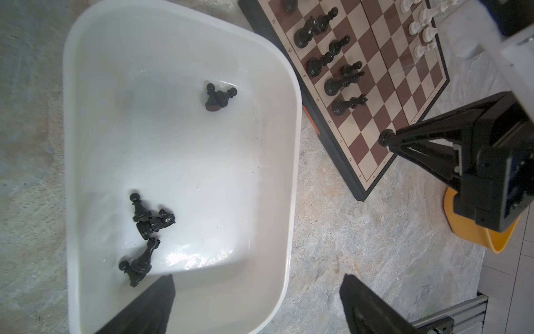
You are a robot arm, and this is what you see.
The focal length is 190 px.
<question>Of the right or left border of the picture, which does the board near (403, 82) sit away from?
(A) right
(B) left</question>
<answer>B</answer>
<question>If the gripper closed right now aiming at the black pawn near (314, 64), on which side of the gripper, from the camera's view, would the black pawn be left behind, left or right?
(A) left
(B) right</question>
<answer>B</answer>
